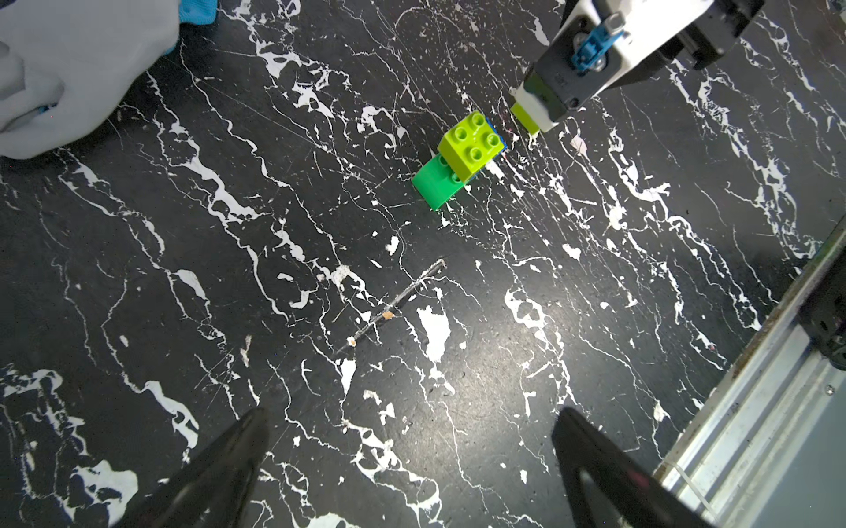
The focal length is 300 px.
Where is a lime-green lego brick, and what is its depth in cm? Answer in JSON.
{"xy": [471, 145], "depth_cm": 19.9}
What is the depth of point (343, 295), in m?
0.230
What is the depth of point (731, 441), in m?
0.278
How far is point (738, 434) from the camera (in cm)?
28.1
